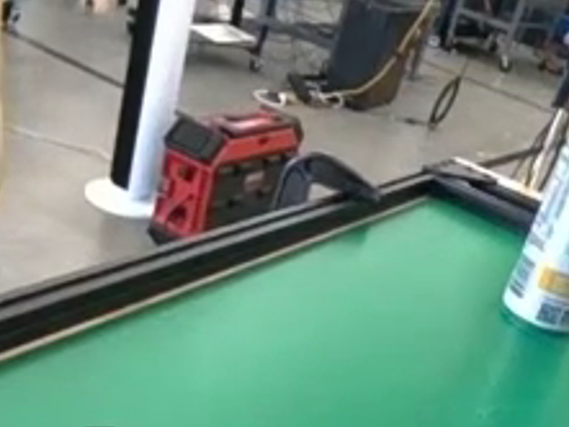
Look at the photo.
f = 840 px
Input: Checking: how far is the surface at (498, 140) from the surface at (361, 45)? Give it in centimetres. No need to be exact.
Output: 83
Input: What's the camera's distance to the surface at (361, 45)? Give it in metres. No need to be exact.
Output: 4.22
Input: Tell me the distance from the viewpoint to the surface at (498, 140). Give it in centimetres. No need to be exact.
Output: 425
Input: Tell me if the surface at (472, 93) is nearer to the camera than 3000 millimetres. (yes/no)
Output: no
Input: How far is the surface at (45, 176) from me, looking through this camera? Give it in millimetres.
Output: 2710
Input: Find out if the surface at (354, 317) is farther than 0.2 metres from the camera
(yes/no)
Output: yes
